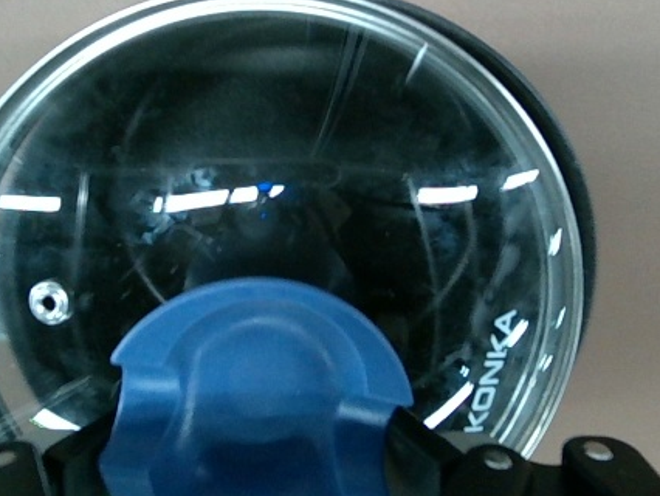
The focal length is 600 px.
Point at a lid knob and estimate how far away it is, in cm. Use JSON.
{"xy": [259, 399], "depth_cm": 12.6}
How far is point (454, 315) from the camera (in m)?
0.168
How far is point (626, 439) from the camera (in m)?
0.283
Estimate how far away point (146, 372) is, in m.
0.123
